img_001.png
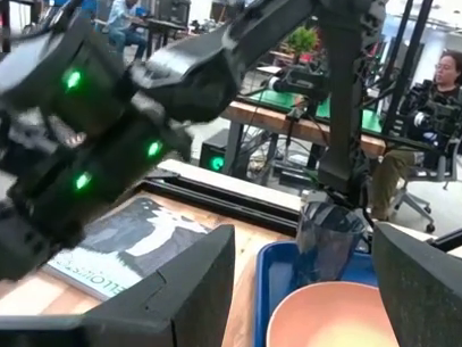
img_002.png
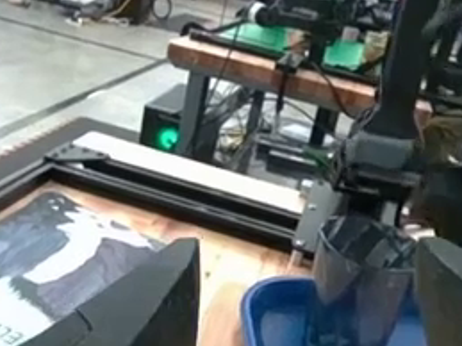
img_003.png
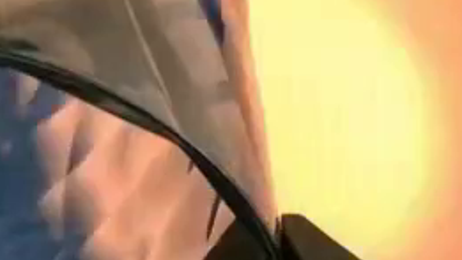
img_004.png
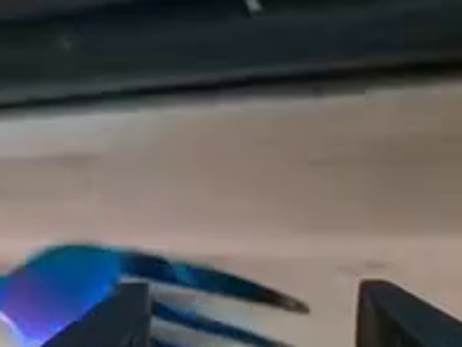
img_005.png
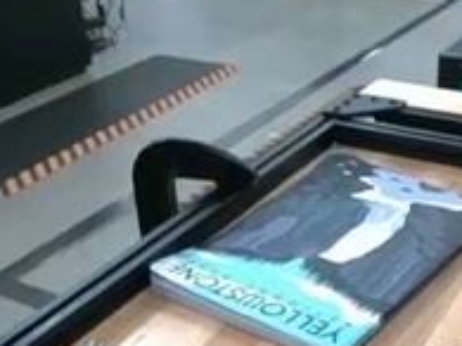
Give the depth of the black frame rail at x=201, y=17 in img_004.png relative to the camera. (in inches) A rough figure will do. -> 5
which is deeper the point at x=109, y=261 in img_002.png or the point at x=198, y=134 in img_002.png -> point at x=198, y=134 in img_002.png
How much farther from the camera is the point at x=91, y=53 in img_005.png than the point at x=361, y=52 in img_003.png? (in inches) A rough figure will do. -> 123
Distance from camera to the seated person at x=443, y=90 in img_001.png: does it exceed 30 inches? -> yes
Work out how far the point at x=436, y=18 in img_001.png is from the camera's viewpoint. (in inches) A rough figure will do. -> 169
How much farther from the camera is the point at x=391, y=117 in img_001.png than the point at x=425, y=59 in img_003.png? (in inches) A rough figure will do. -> 47
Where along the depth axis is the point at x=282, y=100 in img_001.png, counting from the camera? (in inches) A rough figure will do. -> 70
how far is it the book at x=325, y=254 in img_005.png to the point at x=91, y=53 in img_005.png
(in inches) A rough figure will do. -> 121
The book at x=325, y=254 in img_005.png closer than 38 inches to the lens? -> yes
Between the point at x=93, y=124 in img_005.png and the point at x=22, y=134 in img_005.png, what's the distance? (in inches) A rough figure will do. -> 9
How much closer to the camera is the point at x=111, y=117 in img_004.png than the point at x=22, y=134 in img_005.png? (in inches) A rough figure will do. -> 108
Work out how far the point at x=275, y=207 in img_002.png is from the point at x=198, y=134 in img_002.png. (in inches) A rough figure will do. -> 45
